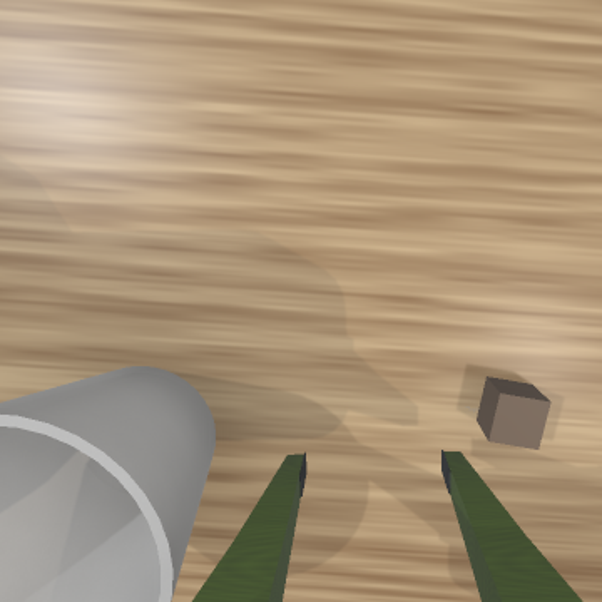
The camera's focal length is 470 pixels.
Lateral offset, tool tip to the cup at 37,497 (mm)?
120 to the left

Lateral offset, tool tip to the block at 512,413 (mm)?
51 to the right

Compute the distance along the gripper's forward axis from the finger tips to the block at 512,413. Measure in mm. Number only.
6

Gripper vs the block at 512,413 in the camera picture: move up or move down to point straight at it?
up

